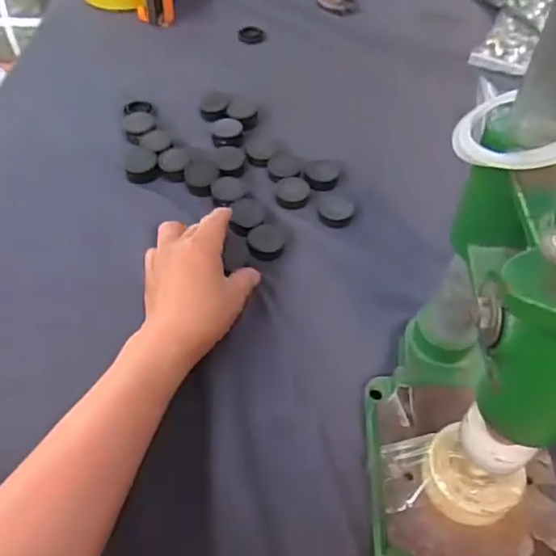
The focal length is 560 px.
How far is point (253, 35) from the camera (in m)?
0.723
